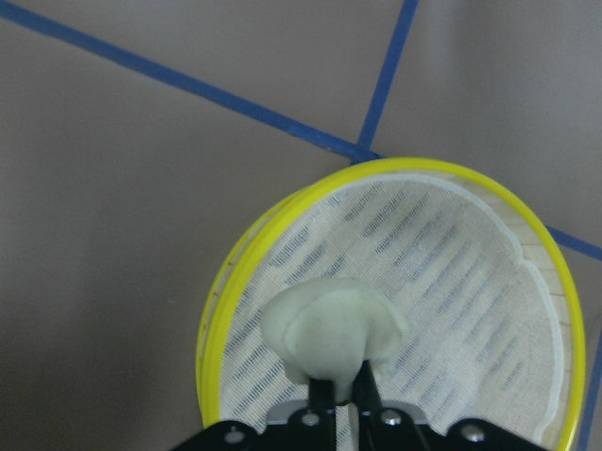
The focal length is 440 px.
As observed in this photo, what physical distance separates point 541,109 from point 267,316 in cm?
29.0

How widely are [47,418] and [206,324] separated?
0.099m

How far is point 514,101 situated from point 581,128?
67 millimetres

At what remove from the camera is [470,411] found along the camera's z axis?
268 mm

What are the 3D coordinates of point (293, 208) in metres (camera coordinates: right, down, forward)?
(-0.005, -0.008, 0.205)

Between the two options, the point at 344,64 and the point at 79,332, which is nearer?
the point at 79,332

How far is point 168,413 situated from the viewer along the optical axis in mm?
243

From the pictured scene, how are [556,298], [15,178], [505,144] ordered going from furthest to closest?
[505,144], [556,298], [15,178]

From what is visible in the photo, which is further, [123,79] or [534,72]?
[534,72]

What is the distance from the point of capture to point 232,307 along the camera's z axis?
19.3 centimetres

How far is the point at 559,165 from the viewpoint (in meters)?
0.338

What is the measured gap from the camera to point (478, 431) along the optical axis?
10.4cm

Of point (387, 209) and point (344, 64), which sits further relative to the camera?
point (344, 64)

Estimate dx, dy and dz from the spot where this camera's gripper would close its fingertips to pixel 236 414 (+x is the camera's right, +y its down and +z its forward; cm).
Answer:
(-4.8, 4.1, 6.6)

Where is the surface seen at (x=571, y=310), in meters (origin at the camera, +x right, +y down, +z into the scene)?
(0.158, 0.051, 0.257)

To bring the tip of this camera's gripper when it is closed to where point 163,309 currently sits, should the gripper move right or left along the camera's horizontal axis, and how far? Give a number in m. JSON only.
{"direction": "left", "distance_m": 0.092}

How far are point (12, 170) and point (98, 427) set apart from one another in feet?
0.475

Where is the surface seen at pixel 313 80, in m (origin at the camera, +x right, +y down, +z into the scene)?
(0.006, -0.094, 0.282)

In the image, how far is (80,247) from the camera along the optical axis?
0.236 m

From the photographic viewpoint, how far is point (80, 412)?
0.231 meters

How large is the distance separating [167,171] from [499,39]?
26.2 centimetres

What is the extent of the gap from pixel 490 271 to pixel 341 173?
0.126m

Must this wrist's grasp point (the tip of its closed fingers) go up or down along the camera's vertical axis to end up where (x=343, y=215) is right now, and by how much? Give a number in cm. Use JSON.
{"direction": "up", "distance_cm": 6.4}

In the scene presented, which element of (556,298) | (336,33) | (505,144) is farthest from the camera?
(505,144)

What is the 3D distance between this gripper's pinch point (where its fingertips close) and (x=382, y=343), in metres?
0.023

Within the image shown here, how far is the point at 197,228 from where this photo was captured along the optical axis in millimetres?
254

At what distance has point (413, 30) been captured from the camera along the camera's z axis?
30.6 centimetres
